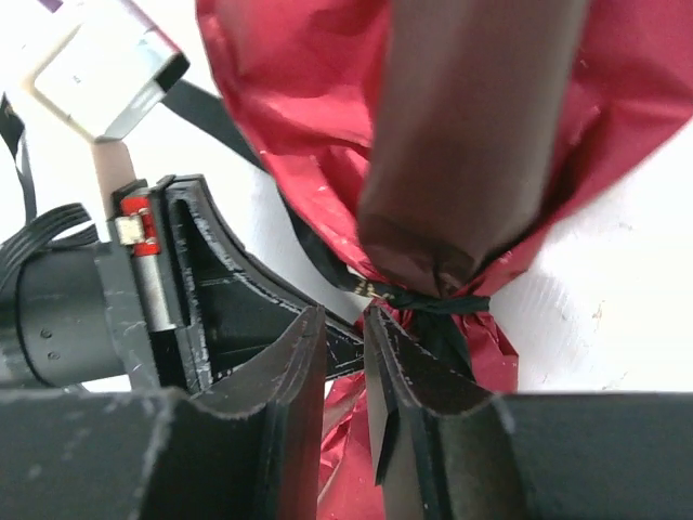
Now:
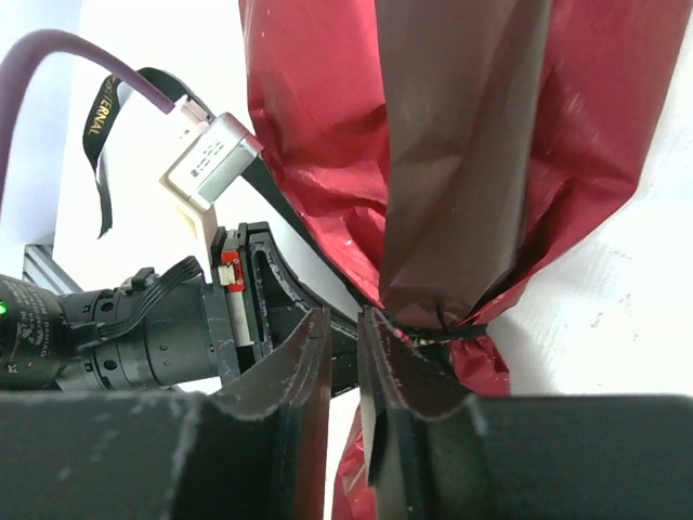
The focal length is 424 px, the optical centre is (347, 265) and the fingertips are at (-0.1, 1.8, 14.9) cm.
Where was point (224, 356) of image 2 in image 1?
[132, 345]
